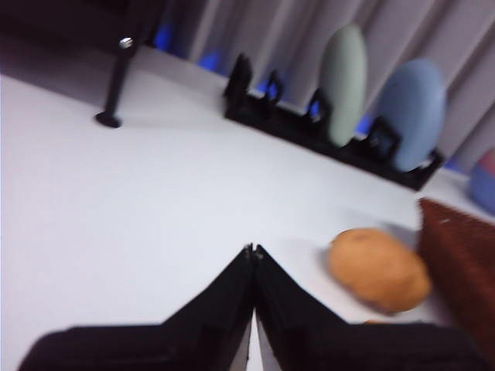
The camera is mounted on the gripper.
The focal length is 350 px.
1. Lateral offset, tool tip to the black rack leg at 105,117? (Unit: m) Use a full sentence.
The off-center distance of the black rack leg at 105,117 from the gripper centerline is 0.163 metres left.
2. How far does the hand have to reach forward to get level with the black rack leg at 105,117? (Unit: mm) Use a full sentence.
In the pointing direction, the distance still to close between the jaws and the black rack leg at 105,117 is 276 millimetres.
